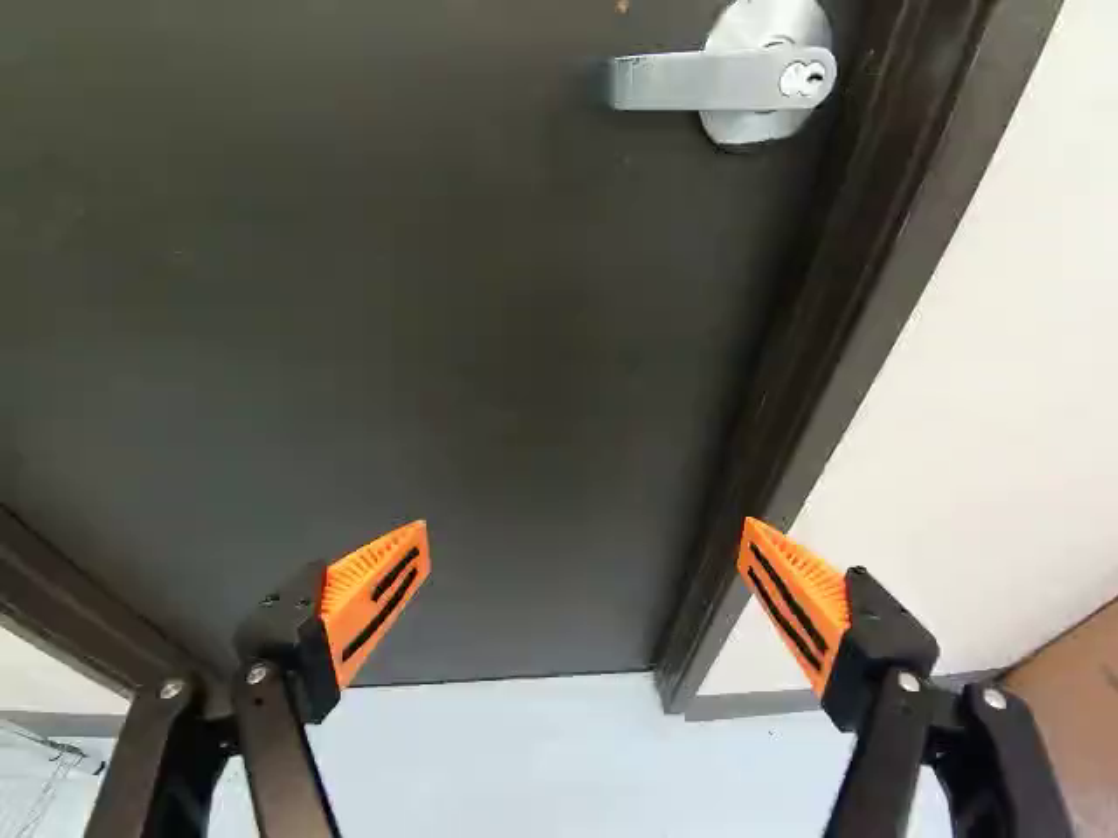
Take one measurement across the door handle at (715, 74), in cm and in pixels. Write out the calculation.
Real size ≈ 12.5 cm
Edge pixels: (608, 74), (837, 74)
Size in pixels = 837 - 608 = 229 px
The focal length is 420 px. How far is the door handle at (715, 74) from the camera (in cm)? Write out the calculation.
Distance from the camera = focal length · real size / size in pixels = 420 · 12.5 / 229 = 22.9 cm
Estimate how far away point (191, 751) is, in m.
0.101
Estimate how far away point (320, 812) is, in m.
0.078
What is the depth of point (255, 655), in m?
0.104
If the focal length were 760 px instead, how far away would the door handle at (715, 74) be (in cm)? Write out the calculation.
Distance from the camera = focal length · real size / size in pixels = 760 · 12.5 / 229 = 41.5 cm
